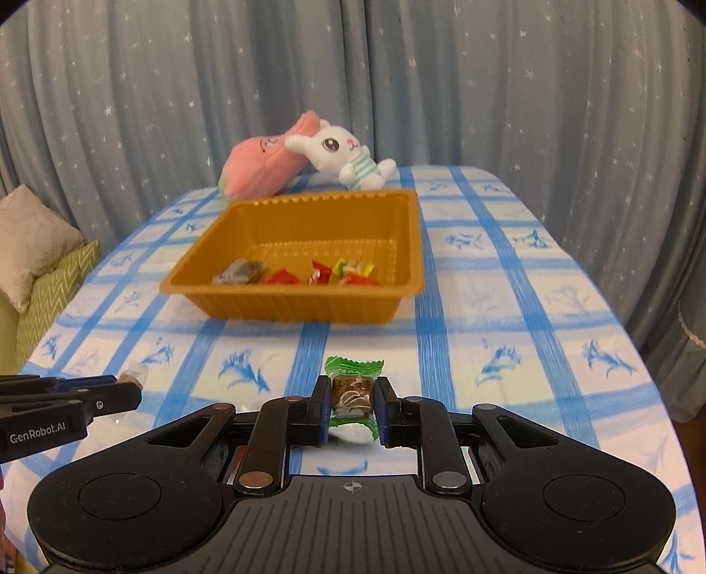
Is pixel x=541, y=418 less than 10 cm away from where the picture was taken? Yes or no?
no
